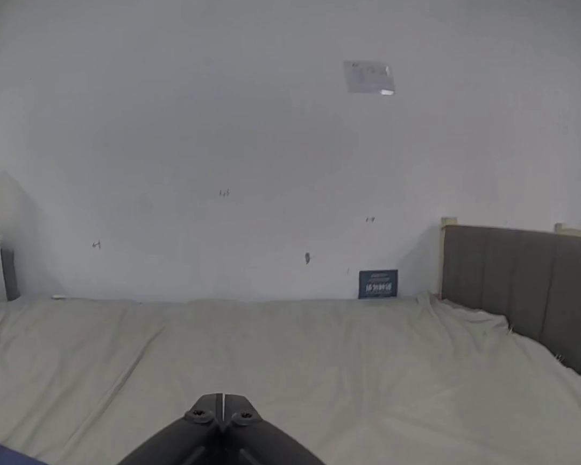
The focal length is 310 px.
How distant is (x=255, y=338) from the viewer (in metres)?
0.802

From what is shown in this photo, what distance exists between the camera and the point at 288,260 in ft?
4.216

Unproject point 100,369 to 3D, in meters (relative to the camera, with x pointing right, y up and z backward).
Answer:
(-0.418, -0.309, -0.546)

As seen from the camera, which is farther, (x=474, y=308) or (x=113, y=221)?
(x=113, y=221)

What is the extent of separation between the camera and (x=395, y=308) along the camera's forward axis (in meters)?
1.062

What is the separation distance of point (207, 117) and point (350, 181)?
668 mm

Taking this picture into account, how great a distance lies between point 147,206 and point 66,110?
73.4 cm

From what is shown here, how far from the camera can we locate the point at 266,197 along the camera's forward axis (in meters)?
1.273

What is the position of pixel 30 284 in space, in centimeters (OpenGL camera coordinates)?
(-140.7, -26.3, -123.5)

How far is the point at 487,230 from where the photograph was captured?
89.5 centimetres

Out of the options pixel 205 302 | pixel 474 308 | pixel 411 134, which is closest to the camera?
pixel 474 308

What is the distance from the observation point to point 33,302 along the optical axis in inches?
39.44

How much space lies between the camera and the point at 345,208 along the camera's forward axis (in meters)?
1.288

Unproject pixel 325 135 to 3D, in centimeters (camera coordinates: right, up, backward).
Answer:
(16.0, 40.9, -127.5)

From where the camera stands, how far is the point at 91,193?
1238 mm

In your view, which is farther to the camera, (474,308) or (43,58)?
(43,58)

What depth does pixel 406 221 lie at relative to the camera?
1299 millimetres

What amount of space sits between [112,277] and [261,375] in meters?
1.023

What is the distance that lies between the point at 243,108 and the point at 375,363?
1097mm

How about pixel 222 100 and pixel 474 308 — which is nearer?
pixel 474 308

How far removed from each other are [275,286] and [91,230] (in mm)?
914

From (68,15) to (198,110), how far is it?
1.129 meters

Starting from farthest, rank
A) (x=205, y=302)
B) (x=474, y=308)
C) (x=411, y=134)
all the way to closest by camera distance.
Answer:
1. (x=411, y=134)
2. (x=205, y=302)
3. (x=474, y=308)
